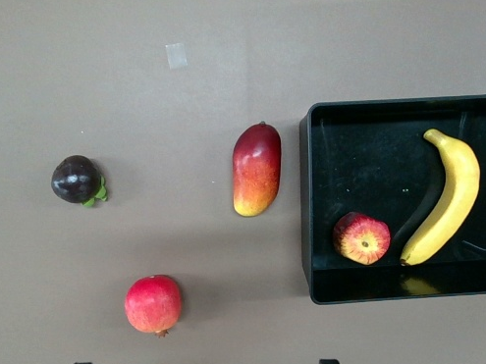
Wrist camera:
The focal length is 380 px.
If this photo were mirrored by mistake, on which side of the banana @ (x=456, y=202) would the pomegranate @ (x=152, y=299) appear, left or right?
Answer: right
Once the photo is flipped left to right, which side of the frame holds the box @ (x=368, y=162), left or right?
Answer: left
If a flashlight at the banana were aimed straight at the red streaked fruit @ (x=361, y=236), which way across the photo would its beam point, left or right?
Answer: left
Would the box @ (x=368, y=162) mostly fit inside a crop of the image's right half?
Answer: yes
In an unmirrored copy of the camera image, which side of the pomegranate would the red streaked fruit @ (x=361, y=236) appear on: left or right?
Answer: right
